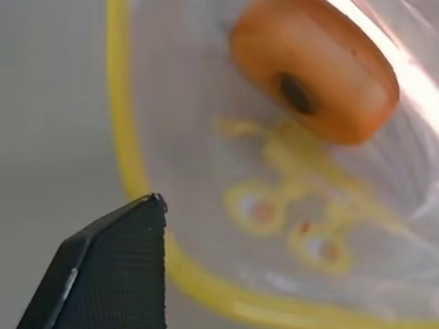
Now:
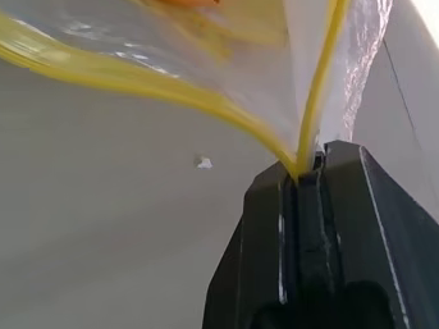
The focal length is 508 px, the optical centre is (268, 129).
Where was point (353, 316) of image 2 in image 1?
on the gripper
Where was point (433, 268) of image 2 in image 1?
on the gripper
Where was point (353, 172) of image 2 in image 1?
on the gripper
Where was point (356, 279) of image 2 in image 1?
on the gripper
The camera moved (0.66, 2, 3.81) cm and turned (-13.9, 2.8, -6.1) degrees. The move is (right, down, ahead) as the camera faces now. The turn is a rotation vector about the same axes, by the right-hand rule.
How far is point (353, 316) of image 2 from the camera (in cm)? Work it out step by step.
In image 1: it moves with the camera, so can't triangulate
Depth by eye ~ 6.0 cm
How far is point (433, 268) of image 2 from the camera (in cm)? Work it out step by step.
In image 1: it moves with the camera, so can't triangulate
Depth by eye ~ 6.1 cm
